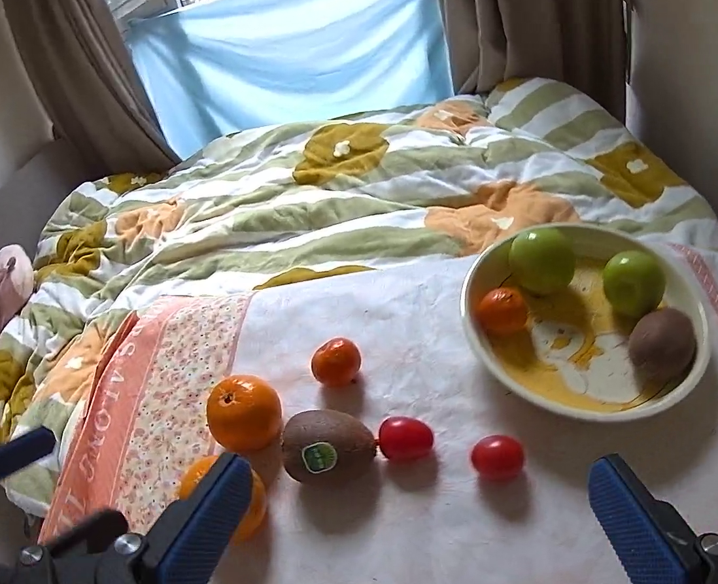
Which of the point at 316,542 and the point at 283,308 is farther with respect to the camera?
the point at 283,308

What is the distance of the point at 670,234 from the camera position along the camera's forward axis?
0.522 metres

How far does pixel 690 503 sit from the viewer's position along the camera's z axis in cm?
16.1

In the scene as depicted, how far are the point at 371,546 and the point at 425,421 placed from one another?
9.4 centimetres

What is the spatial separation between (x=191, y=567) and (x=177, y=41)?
1.693 m

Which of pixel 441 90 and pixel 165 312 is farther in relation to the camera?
pixel 441 90

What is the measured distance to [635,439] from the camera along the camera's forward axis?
0.677ft

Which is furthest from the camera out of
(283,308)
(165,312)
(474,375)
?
(165,312)

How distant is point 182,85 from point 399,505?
1658mm

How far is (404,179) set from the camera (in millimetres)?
813

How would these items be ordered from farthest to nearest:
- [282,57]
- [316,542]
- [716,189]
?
[282,57] > [716,189] > [316,542]

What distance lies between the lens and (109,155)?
4.363 feet

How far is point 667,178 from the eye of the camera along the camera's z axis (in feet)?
2.037

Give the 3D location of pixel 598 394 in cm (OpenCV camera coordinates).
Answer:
(16.3, 6.7, 23.3)

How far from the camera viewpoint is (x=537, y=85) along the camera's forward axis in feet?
3.047

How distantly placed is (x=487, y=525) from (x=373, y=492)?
0.076 m

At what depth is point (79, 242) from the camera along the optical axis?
975 mm

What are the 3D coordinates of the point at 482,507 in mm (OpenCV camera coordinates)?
(72, 130, 209)

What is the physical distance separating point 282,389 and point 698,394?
32.8 cm

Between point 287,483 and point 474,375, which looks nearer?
point 287,483

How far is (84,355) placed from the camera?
75.0 cm

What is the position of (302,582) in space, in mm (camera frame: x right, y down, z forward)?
(-42, 177, 201)

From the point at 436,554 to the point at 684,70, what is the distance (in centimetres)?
124.7
